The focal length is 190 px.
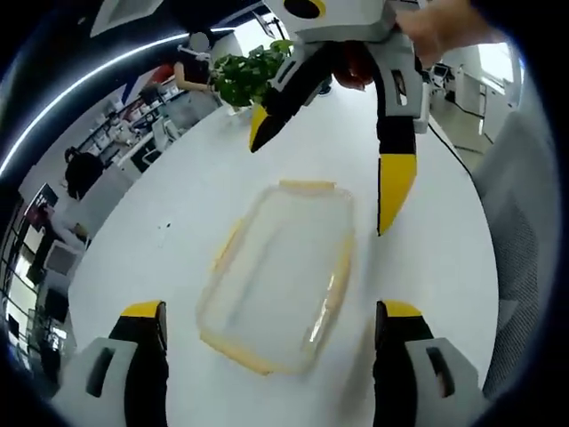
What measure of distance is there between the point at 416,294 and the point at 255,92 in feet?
2.330

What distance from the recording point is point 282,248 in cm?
24.6

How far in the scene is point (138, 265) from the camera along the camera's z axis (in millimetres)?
320

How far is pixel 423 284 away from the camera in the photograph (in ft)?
0.504

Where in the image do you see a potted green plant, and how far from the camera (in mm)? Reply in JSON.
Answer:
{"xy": [247, 78], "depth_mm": 509}

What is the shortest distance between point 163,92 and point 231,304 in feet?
13.144

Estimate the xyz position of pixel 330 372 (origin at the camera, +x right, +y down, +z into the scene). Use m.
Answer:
(0.048, 0.150, 0.130)

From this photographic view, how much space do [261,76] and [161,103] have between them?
3.434m

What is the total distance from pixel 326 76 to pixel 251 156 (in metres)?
0.331

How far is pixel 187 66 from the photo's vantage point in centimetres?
97.9

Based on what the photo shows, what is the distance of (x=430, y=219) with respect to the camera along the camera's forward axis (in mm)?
197

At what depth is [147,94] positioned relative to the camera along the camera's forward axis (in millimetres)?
2333

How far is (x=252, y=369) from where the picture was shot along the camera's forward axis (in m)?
0.150

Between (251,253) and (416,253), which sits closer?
(416,253)

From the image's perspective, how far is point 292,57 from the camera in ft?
0.418

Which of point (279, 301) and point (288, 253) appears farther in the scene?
point (288, 253)

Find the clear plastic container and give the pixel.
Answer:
[276, 273]

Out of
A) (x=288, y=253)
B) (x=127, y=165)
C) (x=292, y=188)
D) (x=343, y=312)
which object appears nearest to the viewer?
(x=343, y=312)

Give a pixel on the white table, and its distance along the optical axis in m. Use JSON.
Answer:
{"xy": [169, 259], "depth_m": 0.299}

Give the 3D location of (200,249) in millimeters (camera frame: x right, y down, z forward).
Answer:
(-132, 55, 290)
